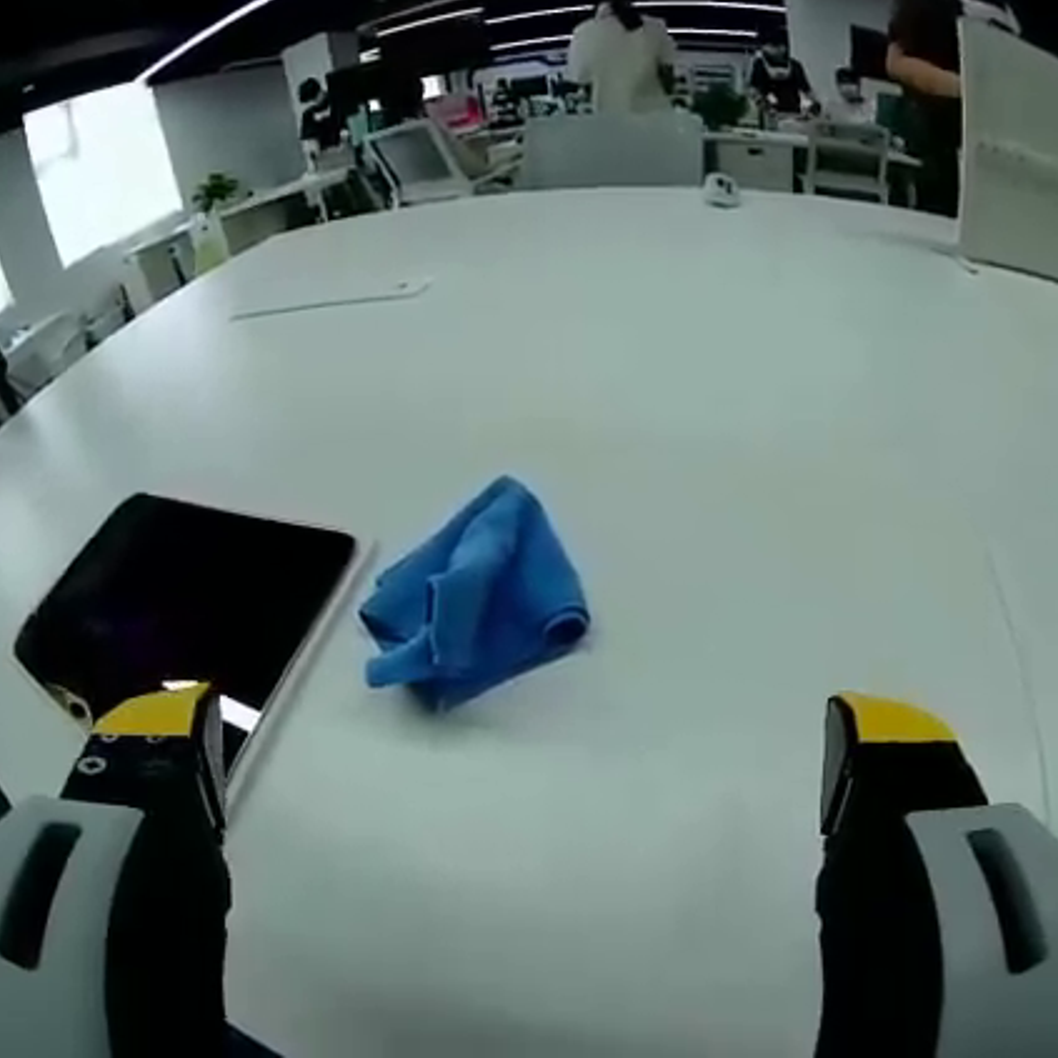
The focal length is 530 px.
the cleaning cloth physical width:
0.085m
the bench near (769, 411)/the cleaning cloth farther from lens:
the bench
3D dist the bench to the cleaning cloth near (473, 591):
0.217m
